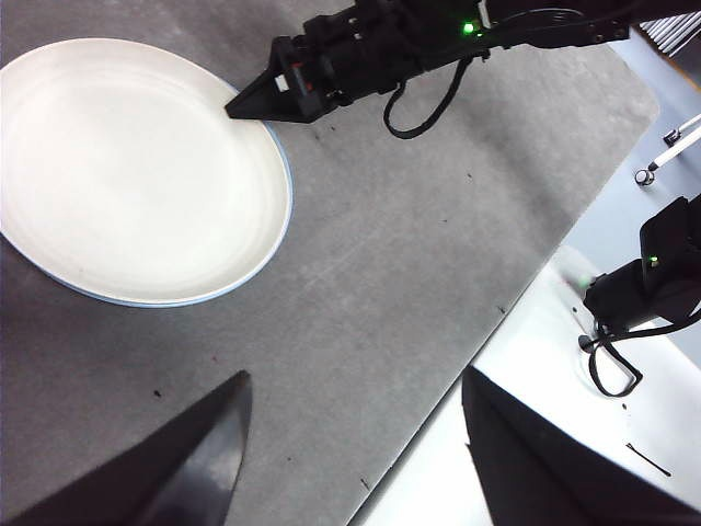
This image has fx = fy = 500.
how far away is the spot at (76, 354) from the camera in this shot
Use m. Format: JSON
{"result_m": 0.320}
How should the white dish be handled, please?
Gently, gripping it by the rim.
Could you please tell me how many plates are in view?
There is one plate in view.
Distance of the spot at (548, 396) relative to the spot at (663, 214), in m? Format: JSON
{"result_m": 0.199}
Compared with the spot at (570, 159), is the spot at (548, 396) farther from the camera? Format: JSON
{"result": false}
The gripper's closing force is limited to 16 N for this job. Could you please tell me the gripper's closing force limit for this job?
16 N
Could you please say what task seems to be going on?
A robot arm appears to be gripping or moving a plate on a grey surface.
